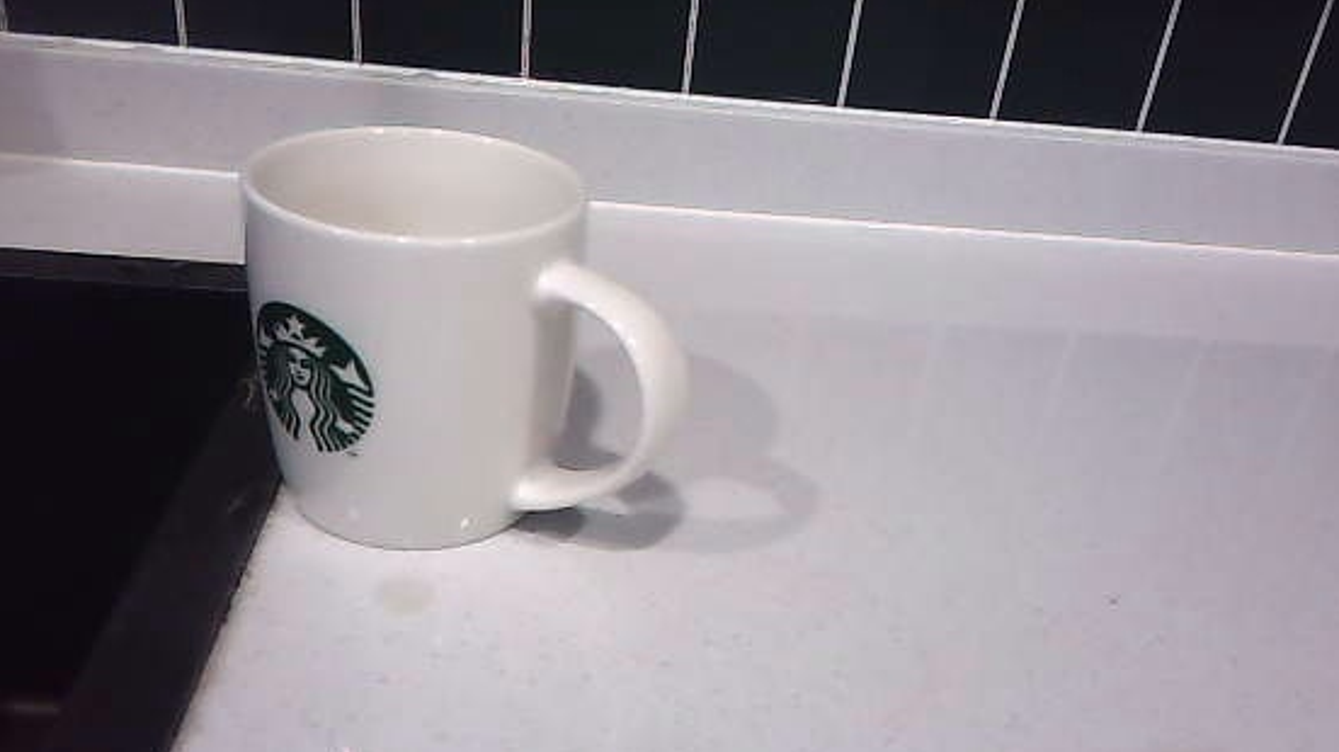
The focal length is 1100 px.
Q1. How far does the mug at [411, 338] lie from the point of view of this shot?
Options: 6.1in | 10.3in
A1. 10.3in

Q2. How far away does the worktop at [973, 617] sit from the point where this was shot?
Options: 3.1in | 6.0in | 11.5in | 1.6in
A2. 11.5in

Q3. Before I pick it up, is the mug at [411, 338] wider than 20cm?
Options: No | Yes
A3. No

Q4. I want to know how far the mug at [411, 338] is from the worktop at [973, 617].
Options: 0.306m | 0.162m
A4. 0.162m

